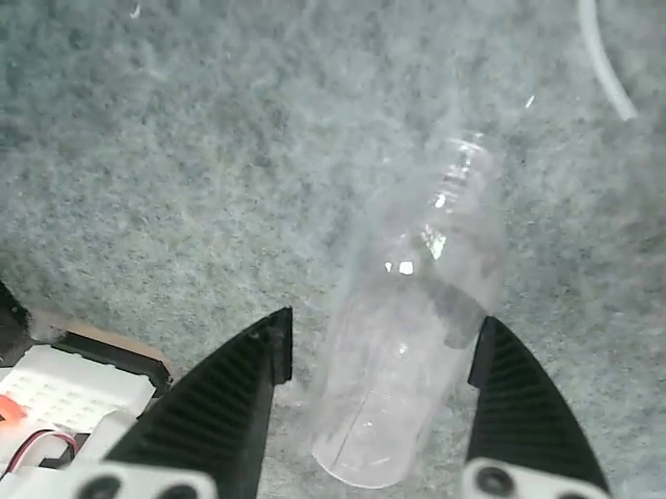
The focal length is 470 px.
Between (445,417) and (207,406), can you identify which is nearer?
(207,406)

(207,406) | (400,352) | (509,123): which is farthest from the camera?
(400,352)

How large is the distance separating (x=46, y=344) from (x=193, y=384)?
0.150m

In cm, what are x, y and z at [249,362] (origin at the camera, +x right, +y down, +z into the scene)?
(-2.2, 2.6, 11.1)

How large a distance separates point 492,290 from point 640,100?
0.068 meters

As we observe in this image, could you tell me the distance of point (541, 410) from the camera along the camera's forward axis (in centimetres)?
9.2

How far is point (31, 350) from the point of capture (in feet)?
0.674

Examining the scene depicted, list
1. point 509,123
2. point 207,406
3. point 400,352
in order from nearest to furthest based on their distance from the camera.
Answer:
point 207,406 < point 509,123 < point 400,352

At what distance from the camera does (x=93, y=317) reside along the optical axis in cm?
19.5

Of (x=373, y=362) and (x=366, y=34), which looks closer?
(x=366, y=34)

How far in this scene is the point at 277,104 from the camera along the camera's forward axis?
0.131 meters

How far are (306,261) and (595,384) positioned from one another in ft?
0.380

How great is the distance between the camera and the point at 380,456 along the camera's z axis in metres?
0.209

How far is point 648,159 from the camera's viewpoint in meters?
0.125

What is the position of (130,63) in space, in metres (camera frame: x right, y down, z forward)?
(-0.059, -0.052, 0.131)

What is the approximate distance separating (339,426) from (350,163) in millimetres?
122

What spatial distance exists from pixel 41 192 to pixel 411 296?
133mm

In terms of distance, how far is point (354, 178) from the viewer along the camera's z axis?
14.1cm

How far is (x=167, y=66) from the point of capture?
0.130m

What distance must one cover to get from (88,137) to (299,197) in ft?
0.223

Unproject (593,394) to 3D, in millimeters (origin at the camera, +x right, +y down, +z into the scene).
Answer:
(95, 54, 177)

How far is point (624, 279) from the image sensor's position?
14.6 centimetres

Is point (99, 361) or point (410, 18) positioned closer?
point (410, 18)
